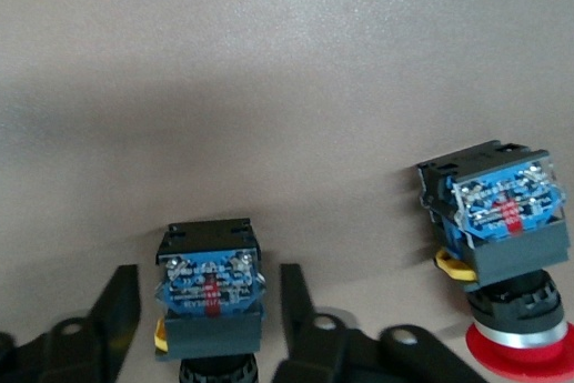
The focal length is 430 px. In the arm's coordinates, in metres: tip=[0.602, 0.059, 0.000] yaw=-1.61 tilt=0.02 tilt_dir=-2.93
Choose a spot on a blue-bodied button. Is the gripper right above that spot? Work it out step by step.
Blue-bodied button: at (209, 304)
Going straight down, the gripper lands at: (208, 284)
Gap right in the picture ≈ 0.002 m
Gap up in the picture ≈ 0.005 m, ignoring height (the point only appears below the landing spot because of the viewpoint)
Picture right, in the arm's axes = (cos(yaw), sin(yaw)) = (cos(-1.61), sin(-1.61)) = (-0.039, -0.999)
Picture up, in the arm's axes = (-sin(yaw), cos(yaw)) = (0.999, -0.039)
Move = gap right × picture right + gap up × picture up = 0.002 × (-0.039, -0.999) + 0.005 × (0.999, -0.039) = (0.005, -0.002) m
Goal = tip + move = (0.602, 0.059) + (0.005, -0.002) = (0.607, 0.057) m
Length of the move = √(0.005² + (-0.002)²) = 0.005 m
Lined up (within 0.02 m)? 0.005 < 0.02, so yes
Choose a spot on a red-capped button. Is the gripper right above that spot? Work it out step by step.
Red-capped button: at (507, 237)
Going straight down, the gripper lands at: (208, 284)
Gap right in the picture ≈ 0.099 m
Gap up in the picture ≈ 0.027 m
Picture right, in the arm's axes = (cos(yaw), sin(yaw)) = (cos(-1.61), sin(-1.61)) = (-0.039, -0.999)
Picture up, in the arm's axes = (-sin(yaw), cos(yaw)) = (0.999, -0.039)
Move = gap right × picture right + gap up × picture up = 0.099 × (-0.039, -0.999) + 0.027 × (0.999, -0.039) = (0.023, -0.100) m
Goal = tip + move = (0.602, 0.059) + (0.023, -0.100) = (0.625, -0.041) m
Length of the move = √(0.023² + (-0.100)²) = 0.103 m
Lined up (within 0.02 m)? 0.103 ≥ 0.02, so no
